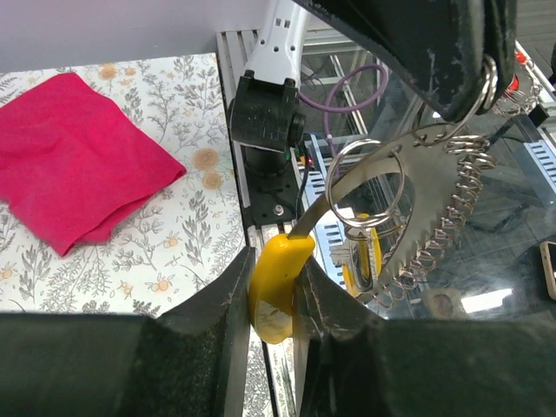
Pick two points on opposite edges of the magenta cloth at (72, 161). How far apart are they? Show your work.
Actual size ≈ 20.7 cm
Endpoints: (20, 219), (120, 110)
Size in pixels = √((120 - 20)² + (219 - 110)²) = 148 px
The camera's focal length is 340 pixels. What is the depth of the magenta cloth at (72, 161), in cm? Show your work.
Distance = focal length × actual size / size in pixels = 340 × 20.7 / 148 = 47.6 cm
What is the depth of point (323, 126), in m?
0.55
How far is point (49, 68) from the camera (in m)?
0.62
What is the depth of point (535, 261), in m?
0.45
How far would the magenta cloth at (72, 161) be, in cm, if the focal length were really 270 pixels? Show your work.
Distance = focal length × actual size / size in pixels = 270 × 20.7 / 148 = 37.8 cm
